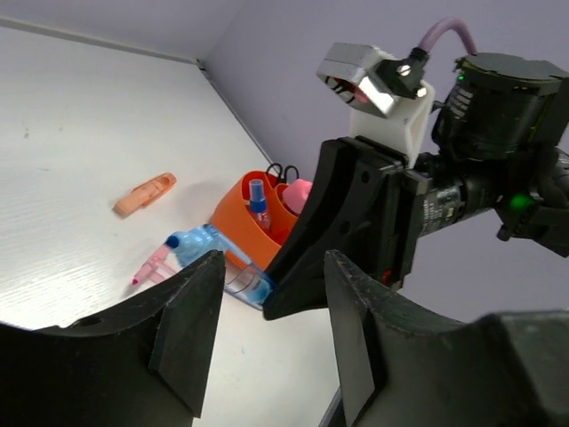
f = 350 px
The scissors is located 0.424 m from the end effector's fingertips.
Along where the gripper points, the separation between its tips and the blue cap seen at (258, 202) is 0.216 m.
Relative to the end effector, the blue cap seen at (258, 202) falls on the left.
